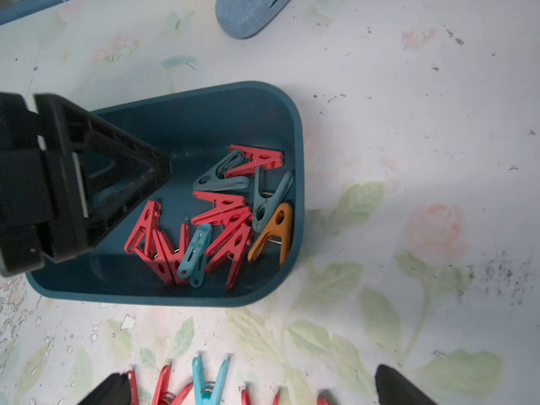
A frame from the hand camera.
What distance lies between the pale teal clothespin at (208, 396) and the tips of the gripper? Tell me briefly. The pale teal clothespin at (208, 396) is 0.143 m away.
Is the red clip at (268, 158) on the left or right of the gripper as seen in the photo? Tell me briefly. Pretty sure it's right.
the orange clothespin at (278, 229) less than 0.06 m from the end effector fingertips no
Range to the red clip at (268, 158)? Tell me briefly. The depth is 0.247 m.
Vertical offset of the red clip at (268, 158) w.r.t. gripper axis, end-effector frame. Tell me briefly. Offset is 0.040 m up.
